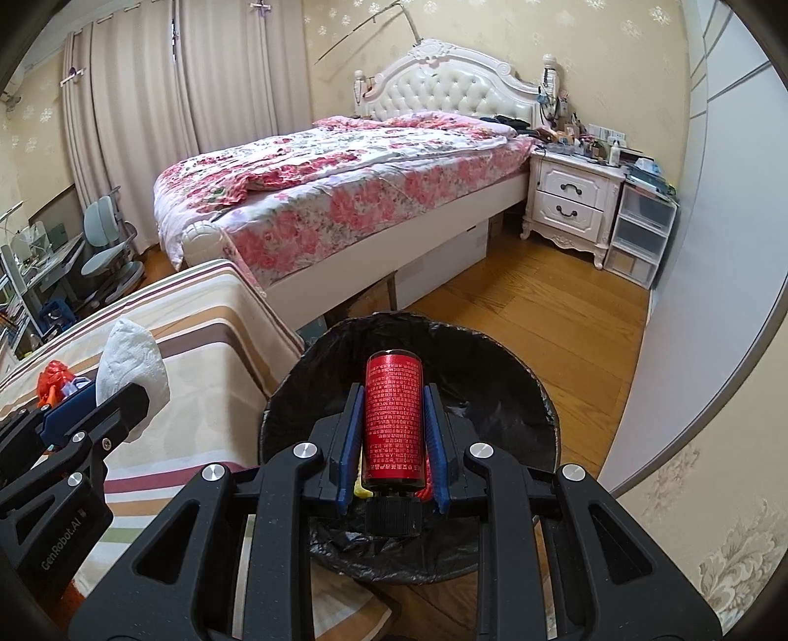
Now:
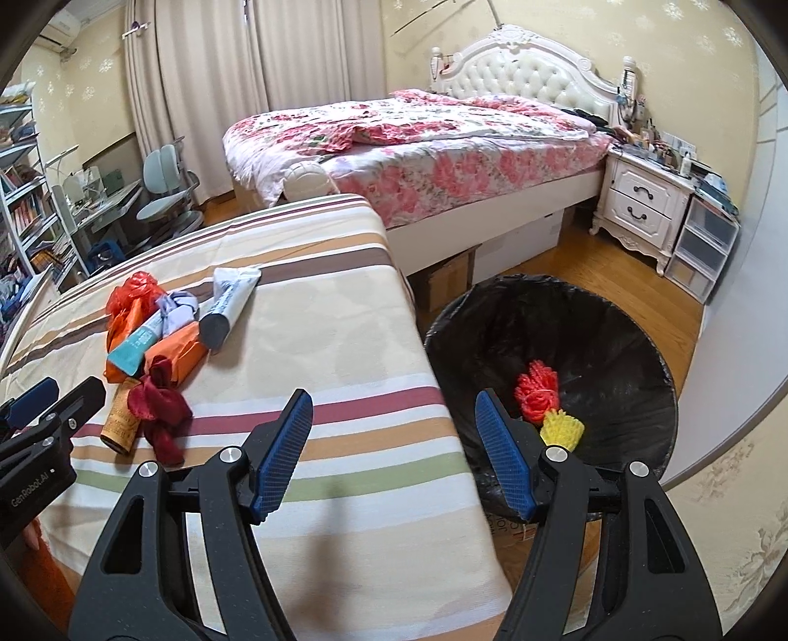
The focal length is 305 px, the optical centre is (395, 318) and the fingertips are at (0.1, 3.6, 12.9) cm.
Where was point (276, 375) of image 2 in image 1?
[134, 449]
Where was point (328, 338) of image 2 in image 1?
[165, 417]
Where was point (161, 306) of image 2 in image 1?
[66, 392]
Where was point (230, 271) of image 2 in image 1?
[107, 360]
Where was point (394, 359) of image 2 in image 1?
[202, 437]
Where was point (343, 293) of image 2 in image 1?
[181, 374]
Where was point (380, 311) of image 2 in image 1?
[203, 391]
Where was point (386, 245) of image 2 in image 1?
[232, 317]
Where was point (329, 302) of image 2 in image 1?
[171, 384]
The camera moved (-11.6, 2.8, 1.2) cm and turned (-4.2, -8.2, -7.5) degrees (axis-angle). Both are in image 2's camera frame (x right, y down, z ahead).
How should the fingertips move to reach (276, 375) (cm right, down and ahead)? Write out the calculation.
Match in image 1: (134, 449)
Lens distortion: too large to triangulate
Estimated depth ≈ 17.2 cm
Right of the camera ≈ -7.2 cm
Down from the camera ≈ 3.5 cm
From the fingertips = (right, down, depth) - fingertips = (-7.2, 3.5, 17.2) - (0.1, 3.6, 12.9) = (-7.3, -0.1, 4.3) cm
Would the fingertips close on that exact spot? no
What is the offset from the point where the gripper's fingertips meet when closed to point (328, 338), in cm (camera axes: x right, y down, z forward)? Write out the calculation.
Match in image 1: (165, 417)
Lens distortion: too large to triangulate
Estimated depth ≈ 19.4 cm
Right of the camera = (x - centre x) × depth / focal length = (328 - 395) × 19.4 / 305 = -4.3 cm
Down from the camera = (y - centre y) × depth / focal length = (338 - 318) × 19.4 / 305 = 1.3 cm
From the fingertips = (right, down, depth) - fingertips = (-4.3, 1.3, 19.4) - (0.1, 3.6, 12.9) = (-4.4, -2.3, 6.5) cm
Would the fingertips close on that exact spot? no
